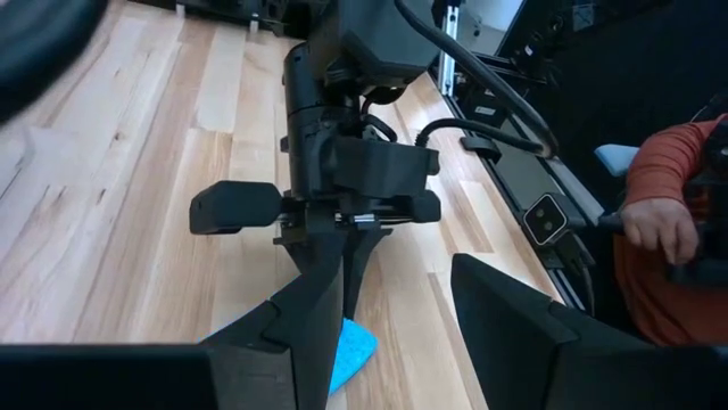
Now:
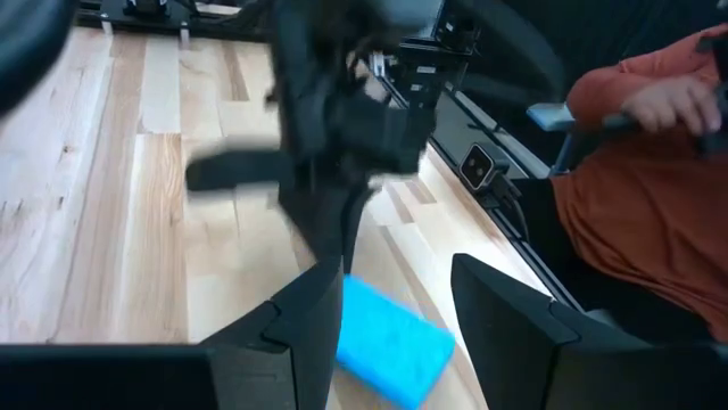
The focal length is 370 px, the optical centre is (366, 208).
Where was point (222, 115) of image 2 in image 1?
[278, 117]
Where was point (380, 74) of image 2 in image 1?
[447, 92]
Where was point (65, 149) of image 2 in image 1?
[116, 136]
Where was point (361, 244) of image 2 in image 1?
[405, 290]
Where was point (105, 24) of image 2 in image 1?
[178, 7]
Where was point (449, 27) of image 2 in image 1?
[528, 51]
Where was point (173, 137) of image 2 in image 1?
[225, 136]
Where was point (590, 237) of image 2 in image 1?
[650, 304]
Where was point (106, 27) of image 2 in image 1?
[179, 10]
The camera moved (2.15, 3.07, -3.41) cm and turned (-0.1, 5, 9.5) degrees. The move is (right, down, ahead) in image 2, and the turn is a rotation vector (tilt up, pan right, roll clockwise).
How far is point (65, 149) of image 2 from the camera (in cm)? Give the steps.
Same point in image 1: (116, 136)
Lens distortion: small
Corrected for the turn = (116, 136) rotated by (0.1, -5, -9.5) degrees = (57, 178)
Parallax in y = 178 - 149 = 29 px
Pixels from centre = 178 - 208 = -30 px
Depth = (focal length * move down - pixels from centre * move ahead) / parallax = (370 * 3.07 - (-30) * (-3.41)) / 29 = (1135.9 - 102.3) / 29 = 1033.6 / 29 = 35.6 cm
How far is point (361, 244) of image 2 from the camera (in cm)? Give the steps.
Same point in image 1: (405, 290)
Lens distortion: small
Corrected for the turn = (405, 290) rotated by (0.1, -5, -9.5) degrees = (386, 284)
Parallax in y = 284 - 244 = 40 px
Pixels from centre = 284 - 208 = 76 px
Depth = (focal length * move down - pixels from centre * move ahead) / parallax = (370 * 3.07 - 76 * (-3.41)) / 40 = (1135.9 - (-259.16)) / 40 = 1395.06 / 40 = 34.9 cm
